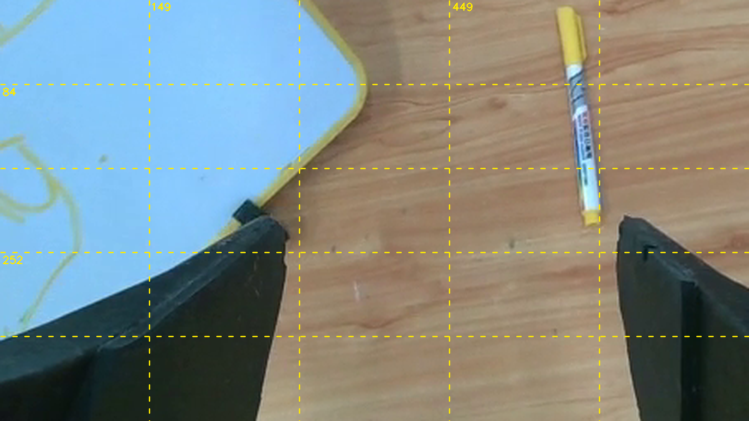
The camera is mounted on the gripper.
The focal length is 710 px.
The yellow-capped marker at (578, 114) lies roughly 10.9 inches from the fingertips.
